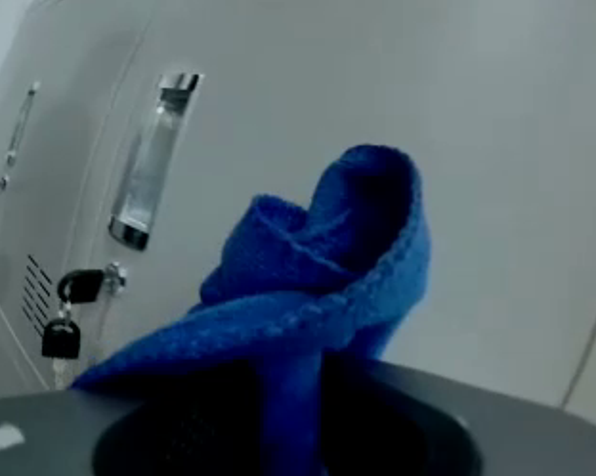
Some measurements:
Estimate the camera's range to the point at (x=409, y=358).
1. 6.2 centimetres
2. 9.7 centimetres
2
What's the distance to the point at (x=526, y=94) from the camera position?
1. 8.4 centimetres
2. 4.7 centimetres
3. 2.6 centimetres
1
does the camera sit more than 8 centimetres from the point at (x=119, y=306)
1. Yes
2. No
1
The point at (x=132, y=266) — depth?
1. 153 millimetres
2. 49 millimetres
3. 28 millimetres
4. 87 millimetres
1
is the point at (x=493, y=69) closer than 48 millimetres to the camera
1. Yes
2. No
2
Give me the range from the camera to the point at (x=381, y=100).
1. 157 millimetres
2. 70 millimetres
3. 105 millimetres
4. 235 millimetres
3
